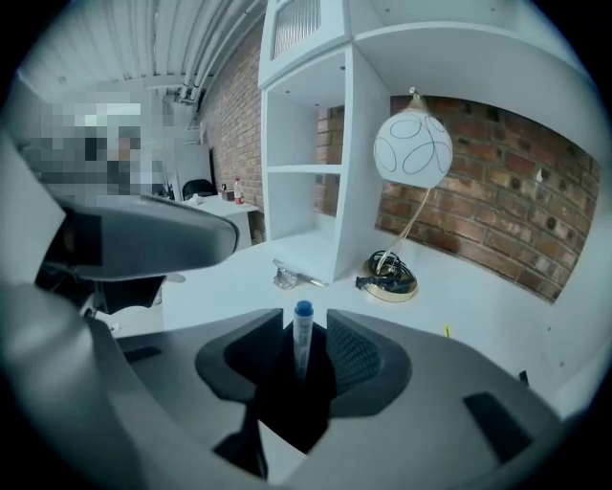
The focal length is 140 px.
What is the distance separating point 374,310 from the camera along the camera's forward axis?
0.851ft

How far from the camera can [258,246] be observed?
0.487m

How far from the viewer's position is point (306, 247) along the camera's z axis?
47.4 cm

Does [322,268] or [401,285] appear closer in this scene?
[401,285]

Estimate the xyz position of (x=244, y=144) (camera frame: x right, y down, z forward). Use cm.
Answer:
(-50.6, -80.3, 104.4)

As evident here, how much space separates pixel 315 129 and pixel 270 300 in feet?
1.878

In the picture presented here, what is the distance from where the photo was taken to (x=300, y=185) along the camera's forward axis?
0.507 metres

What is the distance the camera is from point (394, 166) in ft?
0.581

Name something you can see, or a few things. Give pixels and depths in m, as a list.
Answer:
- blue-capped marker [302,338]: 0.098 m

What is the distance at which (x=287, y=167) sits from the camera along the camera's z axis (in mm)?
338

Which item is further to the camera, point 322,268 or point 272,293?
point 322,268

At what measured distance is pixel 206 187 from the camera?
181.0 cm

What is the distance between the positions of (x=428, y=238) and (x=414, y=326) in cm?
31.1

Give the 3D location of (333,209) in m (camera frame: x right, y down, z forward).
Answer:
(0.133, -0.138, 0.636)

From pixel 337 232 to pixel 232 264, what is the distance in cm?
30.7

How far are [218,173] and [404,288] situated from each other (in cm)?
233.9

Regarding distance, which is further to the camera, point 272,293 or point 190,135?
point 190,135

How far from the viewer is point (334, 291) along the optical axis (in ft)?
1.022
